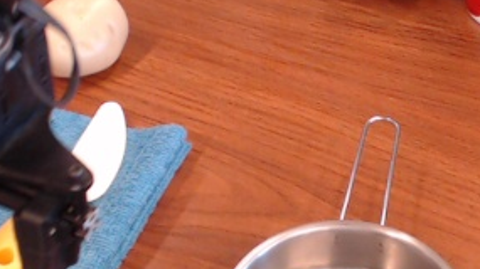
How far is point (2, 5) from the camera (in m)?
0.340
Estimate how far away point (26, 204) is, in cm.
38.5
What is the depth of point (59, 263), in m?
0.416
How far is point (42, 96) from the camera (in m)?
0.394
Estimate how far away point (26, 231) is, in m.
0.382
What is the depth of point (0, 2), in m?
0.339
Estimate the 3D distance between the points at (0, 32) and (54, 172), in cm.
5.3
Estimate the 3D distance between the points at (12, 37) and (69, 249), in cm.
9.6
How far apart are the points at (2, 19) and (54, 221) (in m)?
0.076
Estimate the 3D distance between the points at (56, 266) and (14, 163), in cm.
5.7
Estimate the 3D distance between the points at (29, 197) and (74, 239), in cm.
3.4
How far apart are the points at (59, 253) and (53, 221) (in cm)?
3.5
